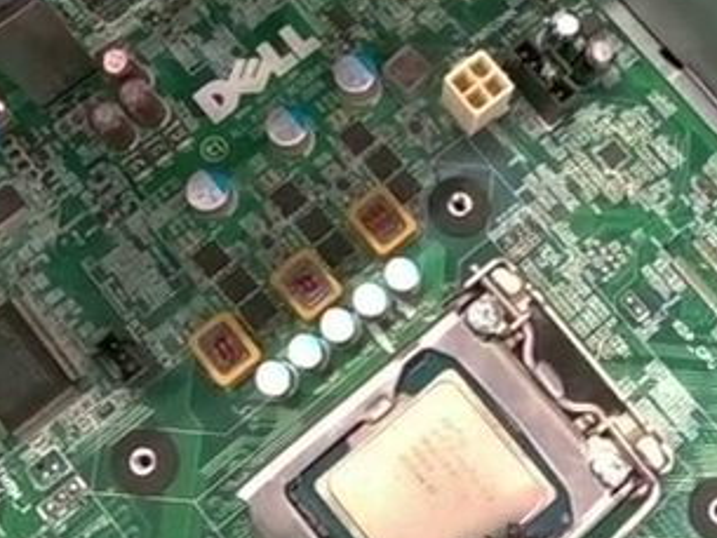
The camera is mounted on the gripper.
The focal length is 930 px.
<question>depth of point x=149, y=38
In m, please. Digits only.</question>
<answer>0.189</answer>
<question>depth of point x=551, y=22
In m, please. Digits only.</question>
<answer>0.177</answer>
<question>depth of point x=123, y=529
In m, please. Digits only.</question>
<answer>0.173</answer>
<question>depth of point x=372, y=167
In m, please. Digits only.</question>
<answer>0.183</answer>
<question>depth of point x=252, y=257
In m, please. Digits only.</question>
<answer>0.181</answer>
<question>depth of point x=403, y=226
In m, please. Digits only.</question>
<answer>0.173</answer>
